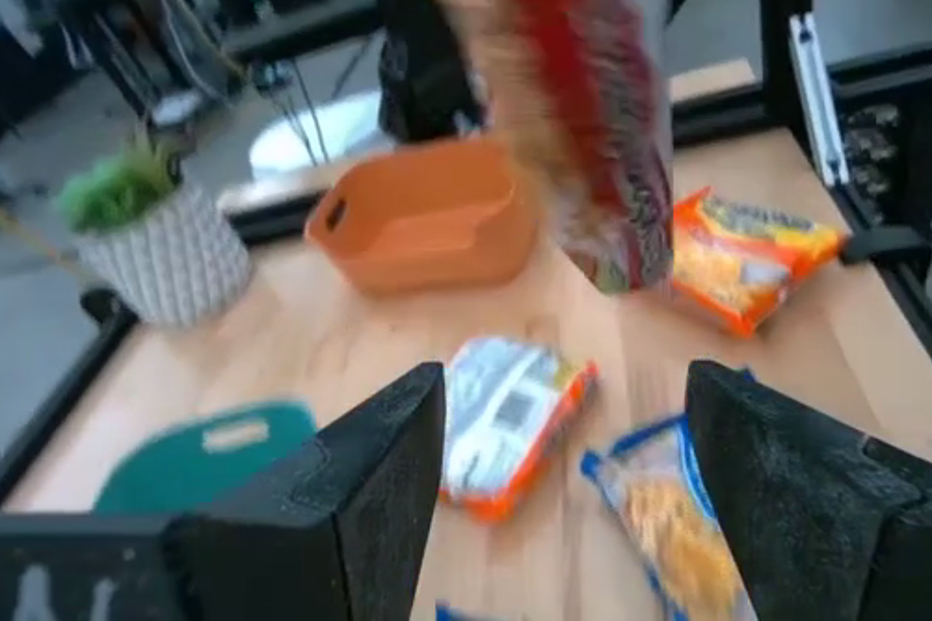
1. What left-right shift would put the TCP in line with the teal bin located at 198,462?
left: 0.228 metres
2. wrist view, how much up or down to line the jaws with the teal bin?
down: 0.194 metres
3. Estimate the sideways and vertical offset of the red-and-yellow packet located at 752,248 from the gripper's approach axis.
right: 0.162 metres, down: 0.064 metres
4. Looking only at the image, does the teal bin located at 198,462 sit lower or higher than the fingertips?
lower
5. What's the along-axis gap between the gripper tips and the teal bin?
0.249 metres
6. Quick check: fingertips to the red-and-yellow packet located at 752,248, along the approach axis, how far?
0.327 metres
